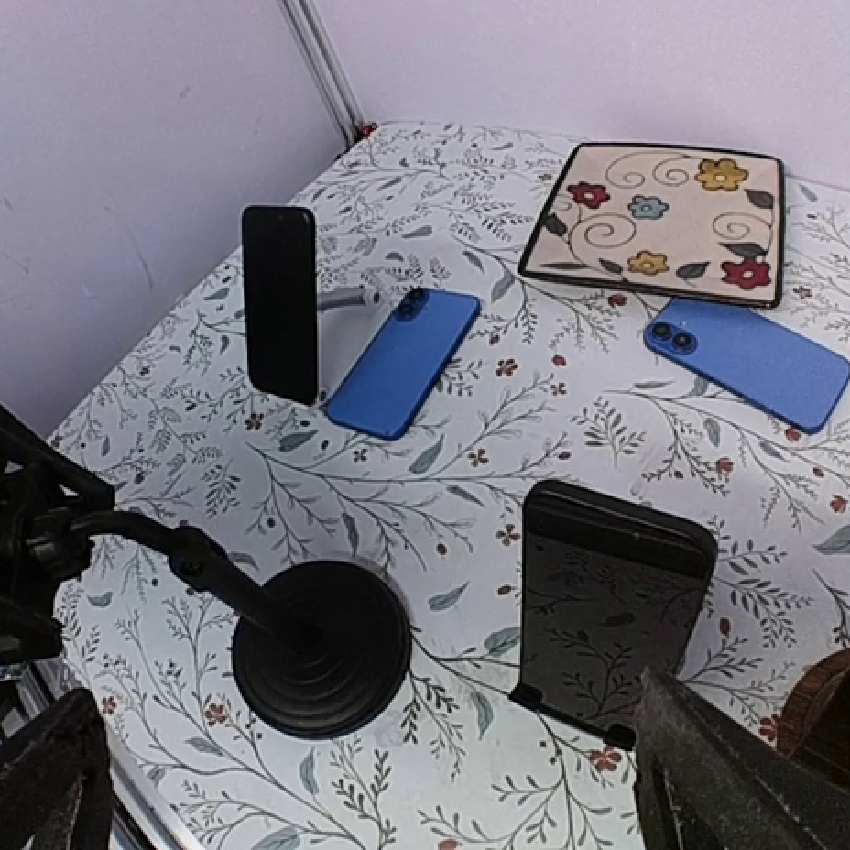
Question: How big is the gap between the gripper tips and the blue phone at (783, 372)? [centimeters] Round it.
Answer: About 38 cm.

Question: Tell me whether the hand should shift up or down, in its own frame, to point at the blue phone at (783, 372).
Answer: Down.

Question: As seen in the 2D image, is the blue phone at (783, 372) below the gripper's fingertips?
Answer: No.

